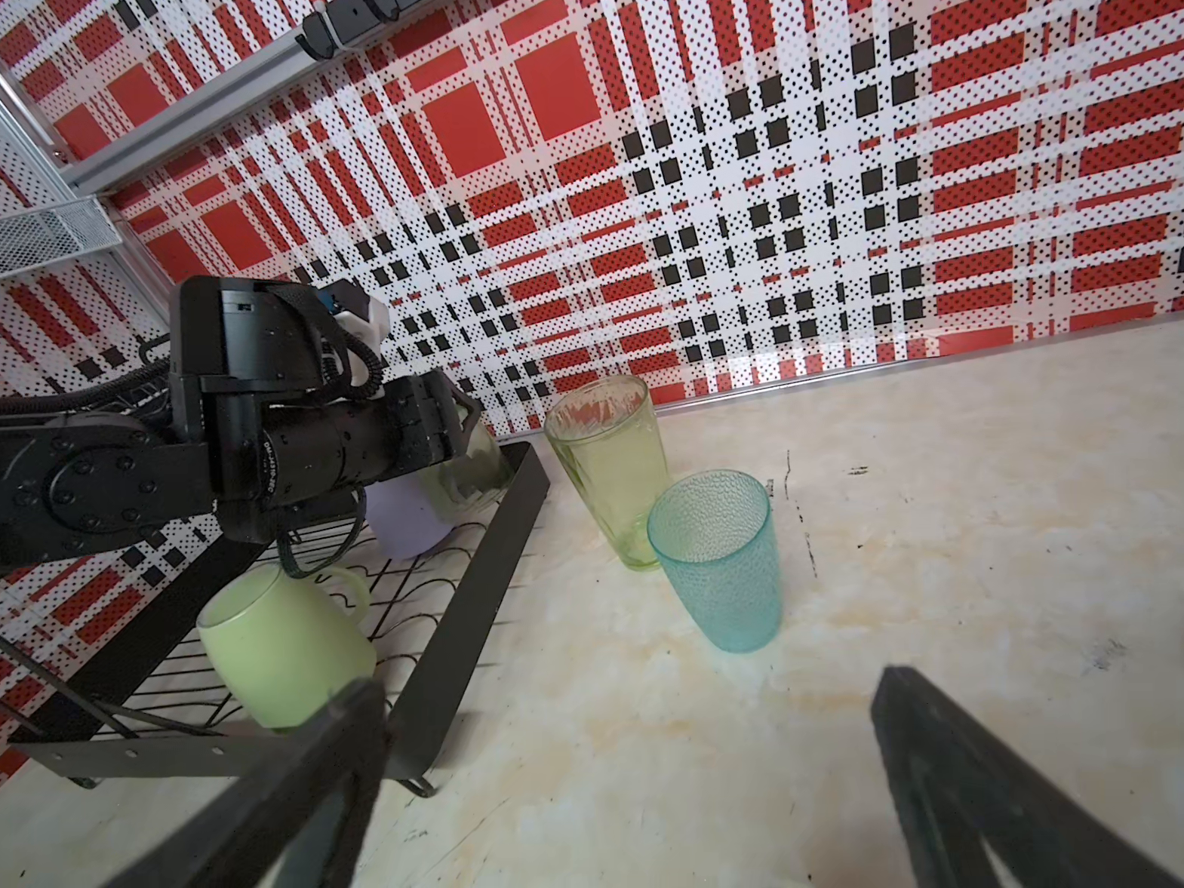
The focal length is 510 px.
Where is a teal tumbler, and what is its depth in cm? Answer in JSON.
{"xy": [721, 512], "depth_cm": 34.8}
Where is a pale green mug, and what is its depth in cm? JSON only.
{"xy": [287, 650], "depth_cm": 35.3}
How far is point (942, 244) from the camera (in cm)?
51.8
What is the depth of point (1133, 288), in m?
0.489
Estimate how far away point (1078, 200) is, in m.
0.468
